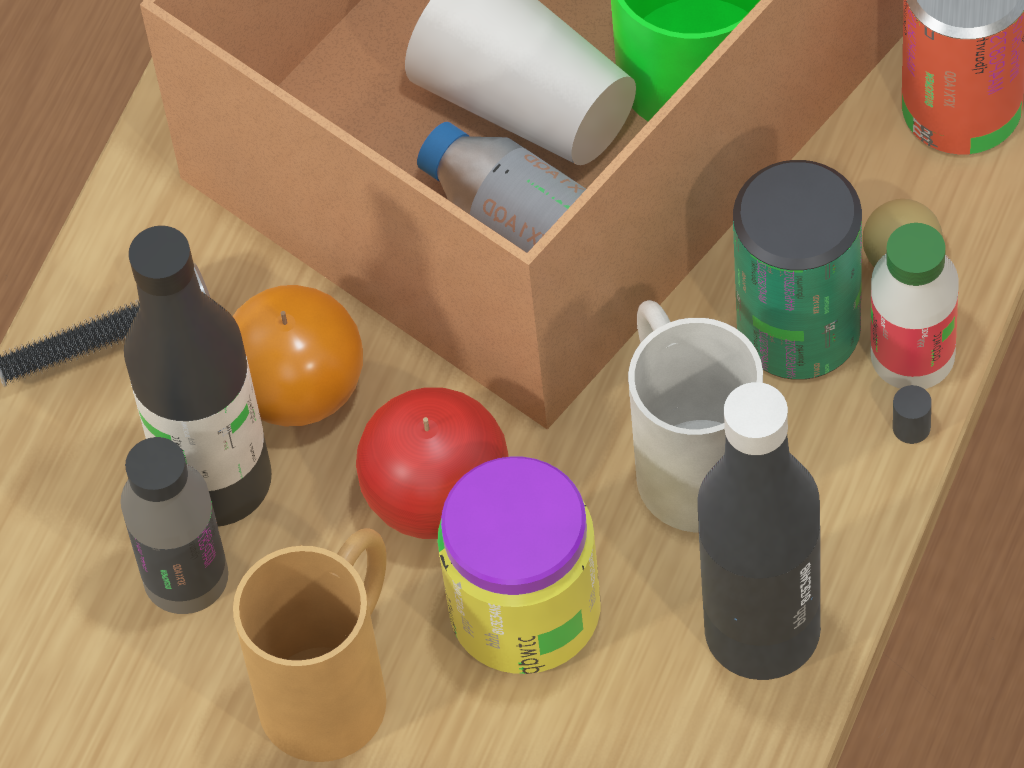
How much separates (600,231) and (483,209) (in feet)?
0.428

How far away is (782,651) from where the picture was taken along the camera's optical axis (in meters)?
2.314

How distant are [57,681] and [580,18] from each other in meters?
0.484

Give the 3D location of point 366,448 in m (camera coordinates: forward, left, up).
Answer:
(2.352, 0.075, -0.033)

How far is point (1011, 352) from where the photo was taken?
3.338 metres

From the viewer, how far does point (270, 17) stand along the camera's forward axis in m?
2.479

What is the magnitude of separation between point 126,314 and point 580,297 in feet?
0.844

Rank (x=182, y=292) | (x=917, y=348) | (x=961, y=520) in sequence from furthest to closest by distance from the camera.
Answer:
(x=961, y=520), (x=917, y=348), (x=182, y=292)

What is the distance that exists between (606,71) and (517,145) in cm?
6.2

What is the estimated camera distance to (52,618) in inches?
93.77

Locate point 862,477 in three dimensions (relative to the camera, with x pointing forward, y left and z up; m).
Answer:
(2.393, -0.184, -0.049)

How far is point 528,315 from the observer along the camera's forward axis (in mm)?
2319

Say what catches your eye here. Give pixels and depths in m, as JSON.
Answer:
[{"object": "jar", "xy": [519, 565], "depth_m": 2.265}]

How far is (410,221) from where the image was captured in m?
2.333

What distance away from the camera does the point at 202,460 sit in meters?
2.339

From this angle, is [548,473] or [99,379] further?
[99,379]

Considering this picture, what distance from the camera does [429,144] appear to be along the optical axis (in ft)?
8.076
